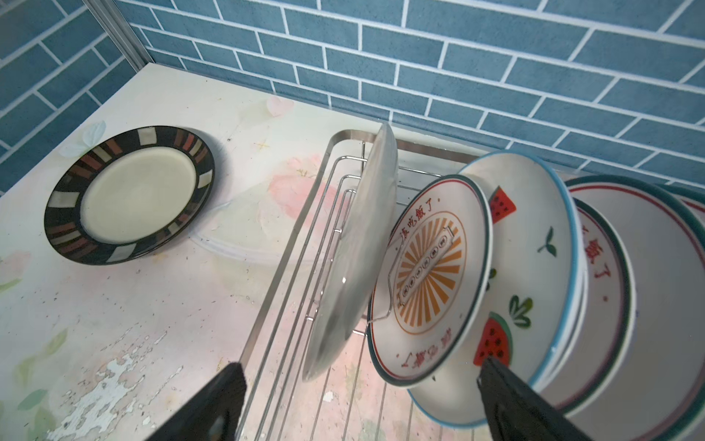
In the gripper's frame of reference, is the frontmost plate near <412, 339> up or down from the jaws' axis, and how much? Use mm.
down by 78 millimeters
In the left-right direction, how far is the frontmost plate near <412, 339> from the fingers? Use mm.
right by 46 millimeters
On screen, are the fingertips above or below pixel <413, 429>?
above
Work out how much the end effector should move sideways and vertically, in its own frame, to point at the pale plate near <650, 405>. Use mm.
right by 163 millimeters, down by 54 millimeters
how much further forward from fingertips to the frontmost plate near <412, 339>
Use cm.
about 8 centimeters
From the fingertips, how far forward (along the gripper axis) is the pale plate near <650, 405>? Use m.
about 0.02 meters
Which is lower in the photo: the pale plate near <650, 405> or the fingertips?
the pale plate near <650, 405>
